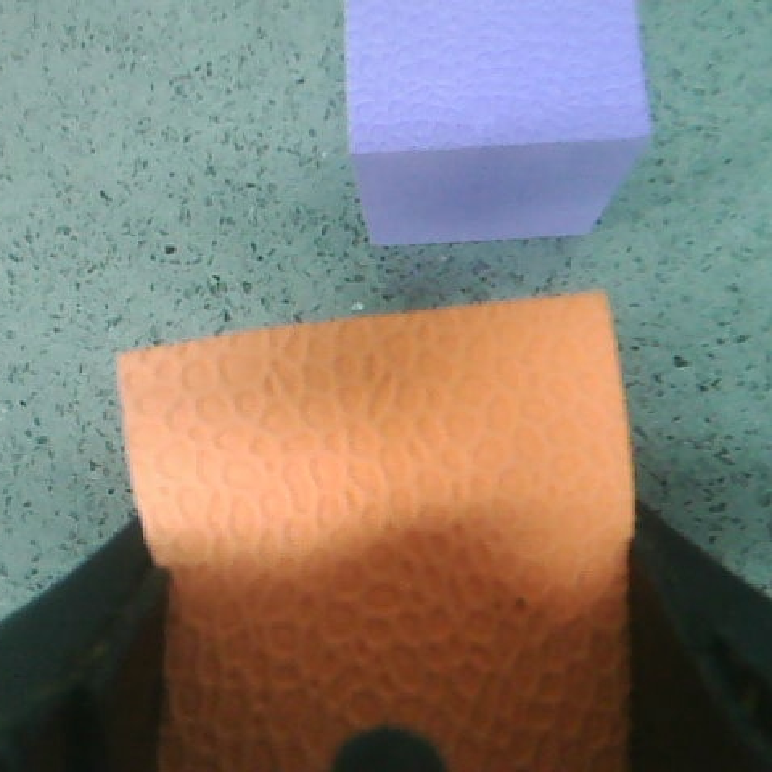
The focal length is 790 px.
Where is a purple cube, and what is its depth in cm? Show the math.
Pixel: (500, 124)
Opposite edges: (350, 123), (649, 114)
Apparent size = sqrt((649 - 350)^2 + (123 - 114)^2) = 299 px
Actual size ≈ 5.9 cm
Depth = focal length * actual size / apparent size = 790 * 5.9 / 299 = 15.6 cm
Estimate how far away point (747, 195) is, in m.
0.21
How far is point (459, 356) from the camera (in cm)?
9.6
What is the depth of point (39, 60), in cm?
23.2
